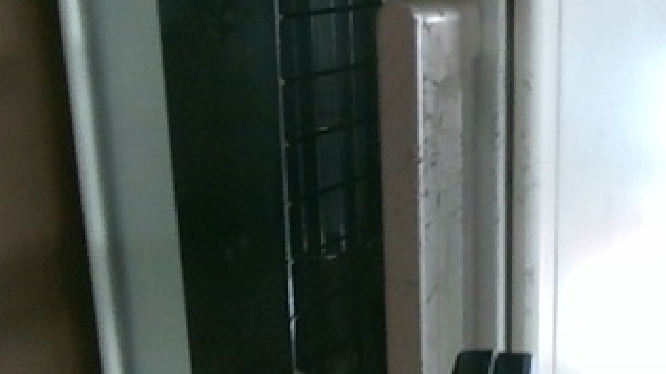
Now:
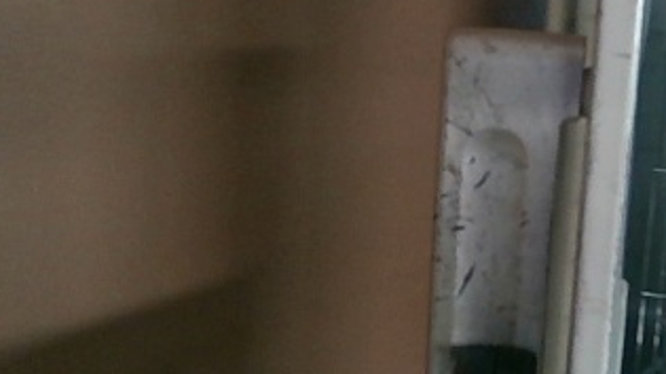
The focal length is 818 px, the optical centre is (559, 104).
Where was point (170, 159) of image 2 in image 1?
out of view
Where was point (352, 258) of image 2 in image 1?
out of view
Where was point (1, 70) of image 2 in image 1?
out of view
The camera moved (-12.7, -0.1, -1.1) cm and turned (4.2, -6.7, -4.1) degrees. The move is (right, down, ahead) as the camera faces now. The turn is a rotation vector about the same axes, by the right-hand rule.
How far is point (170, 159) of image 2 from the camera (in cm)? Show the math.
Match in image 1: out of view, so can't triangulate
Depth ≈ 21.0 cm
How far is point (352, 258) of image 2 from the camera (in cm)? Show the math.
Match in image 1: out of view, so can't triangulate
Depth ≈ 27.2 cm
